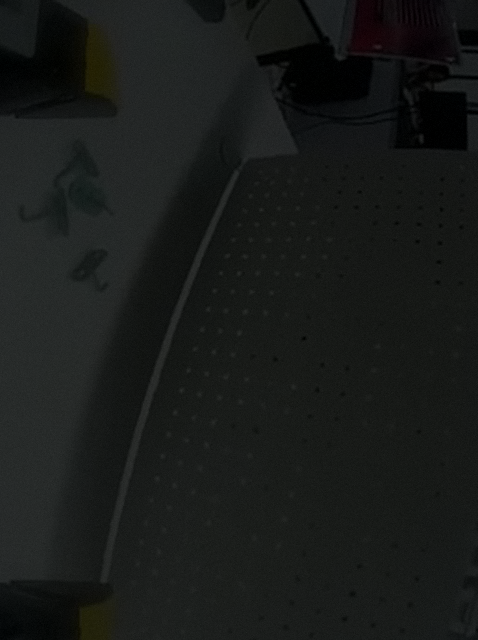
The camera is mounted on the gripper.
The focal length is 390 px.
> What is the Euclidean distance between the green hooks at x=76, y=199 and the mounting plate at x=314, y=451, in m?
0.330 m
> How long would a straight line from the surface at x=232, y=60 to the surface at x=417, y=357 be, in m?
0.537 m
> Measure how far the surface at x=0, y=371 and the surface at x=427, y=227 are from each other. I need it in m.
0.452 m
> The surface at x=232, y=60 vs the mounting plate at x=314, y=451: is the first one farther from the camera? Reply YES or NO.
YES
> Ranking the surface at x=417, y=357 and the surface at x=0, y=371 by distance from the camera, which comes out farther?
The surface at x=417, y=357
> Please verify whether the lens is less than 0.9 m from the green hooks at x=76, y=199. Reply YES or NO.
YES
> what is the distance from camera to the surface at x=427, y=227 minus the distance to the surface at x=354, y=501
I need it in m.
0.089 m
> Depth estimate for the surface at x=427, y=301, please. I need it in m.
0.356 m
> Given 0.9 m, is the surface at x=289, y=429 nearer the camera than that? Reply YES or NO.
YES
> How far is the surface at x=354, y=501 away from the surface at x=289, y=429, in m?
0.094 m
